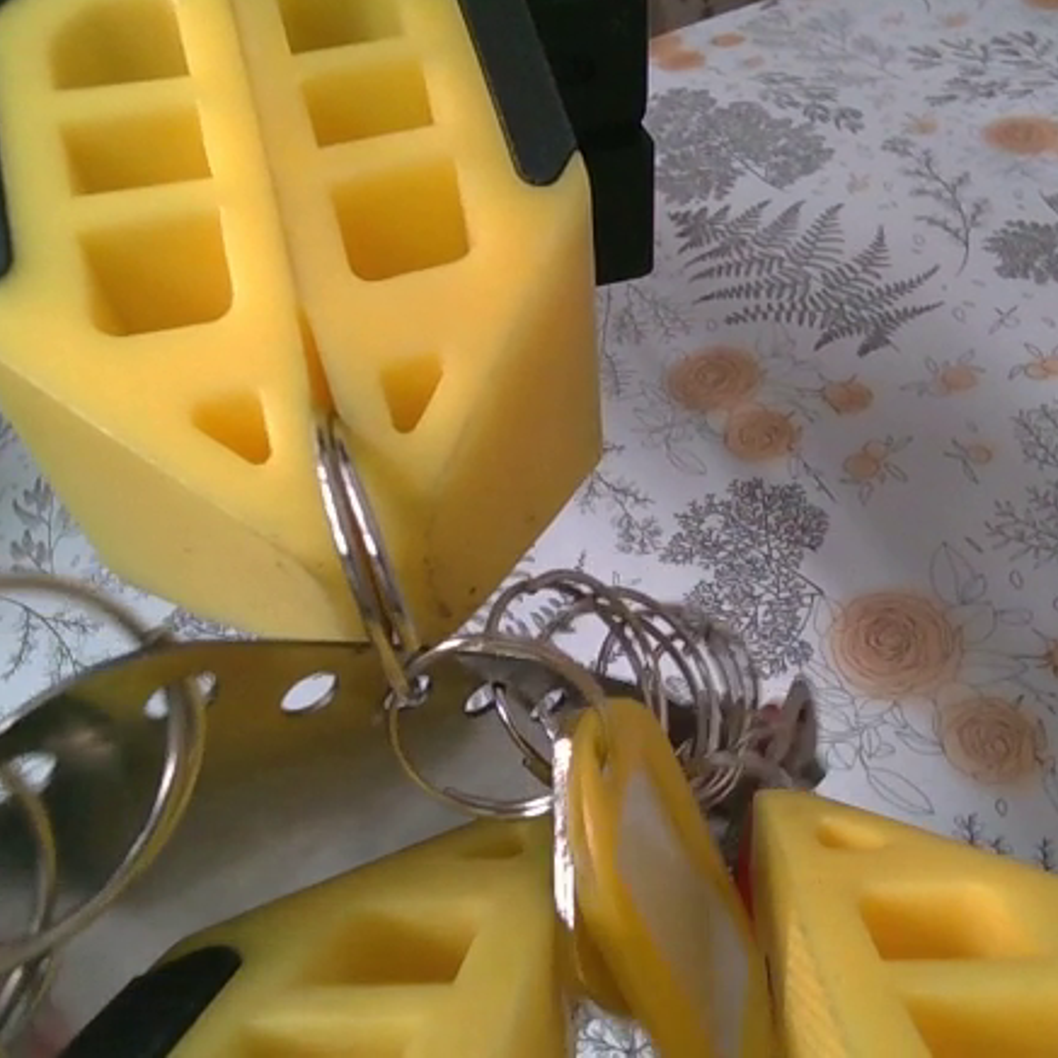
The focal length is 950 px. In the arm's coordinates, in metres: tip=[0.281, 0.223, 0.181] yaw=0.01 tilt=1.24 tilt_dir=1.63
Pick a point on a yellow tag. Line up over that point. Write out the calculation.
Yellow tag: at (659, 911)
Where the gripper would land: (670, 836)
Offset right in the picture ≈ 0.000 m
Offset up in the picture ≈ -0.011 m
Picture right, in the arm's axes = (cos(yaw), sin(yaw)) = (cos(0.01), sin(0.01)) = (1.000, 0.010)
Picture up, in the arm's axes = (-sin(yaw), cos(yaw)) = (-0.010, 1.000)
Move = offset right × picture right + offset up × picture up = 0.000 × (1.000, 0.010) + (-0.011) × (-0.010, 1.000) = (0.000, -0.011) m
Goal = tip + move = (0.281, 0.223) + (0.000, -0.011) = (0.281, 0.212) m
Length of the move = √(0.000² + (-0.011)²) = 0.011 m
Already lined up (within 0.02 m)? 0.011 < 0.02, so yes
